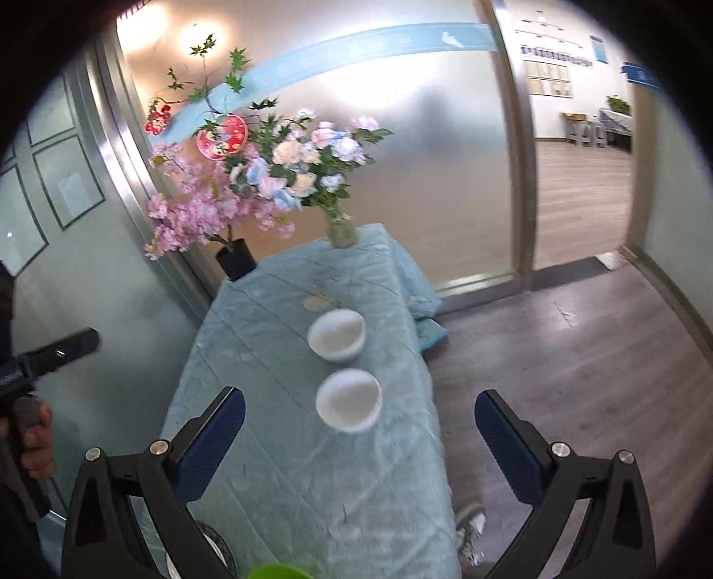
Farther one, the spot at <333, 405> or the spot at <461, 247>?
the spot at <461, 247>
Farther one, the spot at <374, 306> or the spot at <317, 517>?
the spot at <374, 306>
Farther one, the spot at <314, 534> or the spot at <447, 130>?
the spot at <447, 130>
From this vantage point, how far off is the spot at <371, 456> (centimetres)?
34.8 cm
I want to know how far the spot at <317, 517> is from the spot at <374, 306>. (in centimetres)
42.5 cm
